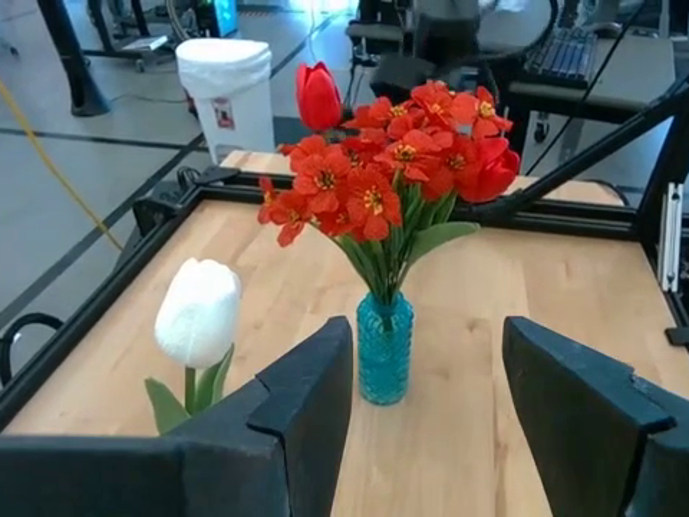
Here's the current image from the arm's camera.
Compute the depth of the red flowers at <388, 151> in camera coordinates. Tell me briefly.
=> About 26.5 centimeters from the camera.
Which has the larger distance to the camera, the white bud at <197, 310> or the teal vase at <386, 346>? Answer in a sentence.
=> The farther one is the teal vase.
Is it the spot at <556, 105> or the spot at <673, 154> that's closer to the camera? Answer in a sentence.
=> It looks like the spot at <673, 154> is nearer.
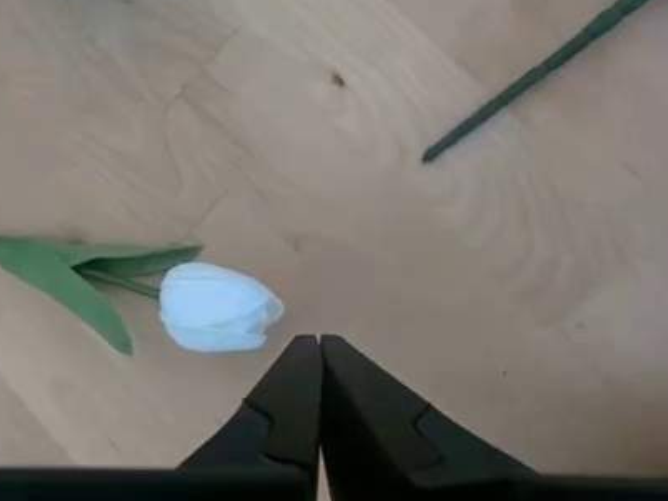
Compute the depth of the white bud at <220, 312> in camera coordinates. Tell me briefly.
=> About 19.6 centimeters from the camera.
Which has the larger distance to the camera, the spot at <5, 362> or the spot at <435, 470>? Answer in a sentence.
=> The farther one is the spot at <5, 362>.
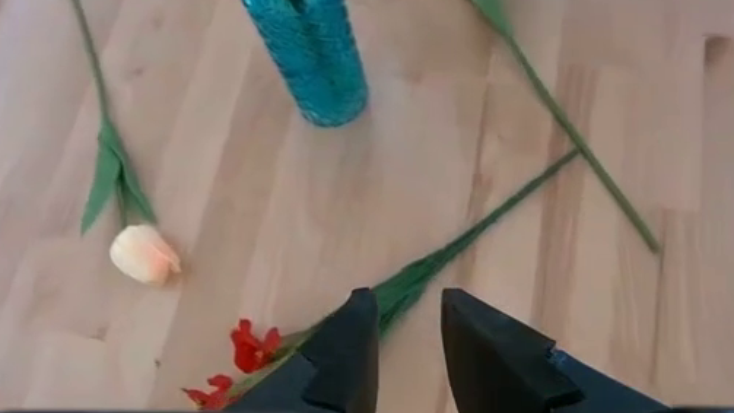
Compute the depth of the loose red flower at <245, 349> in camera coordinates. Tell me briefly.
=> About 29.3 centimeters from the camera.
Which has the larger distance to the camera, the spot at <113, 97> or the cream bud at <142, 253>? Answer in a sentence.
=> The farther one is the spot at <113, 97>.
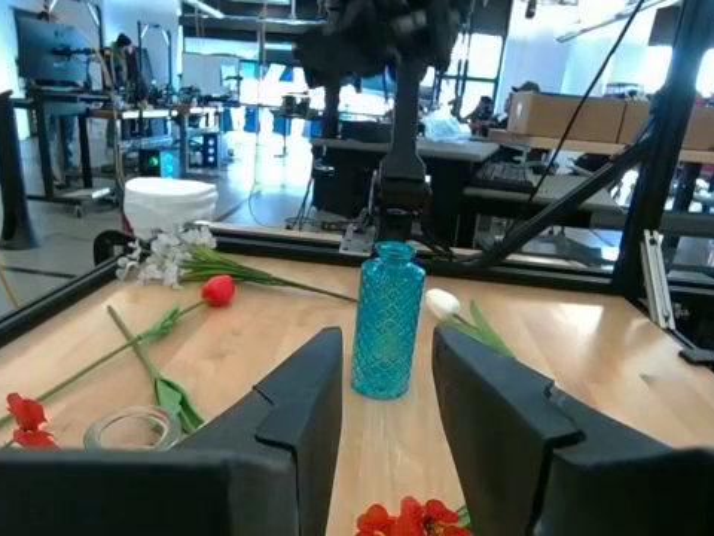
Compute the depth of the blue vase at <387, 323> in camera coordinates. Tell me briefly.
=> About 40.2 centimeters from the camera.
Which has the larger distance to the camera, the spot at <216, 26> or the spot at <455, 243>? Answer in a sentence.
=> The farther one is the spot at <216, 26>.
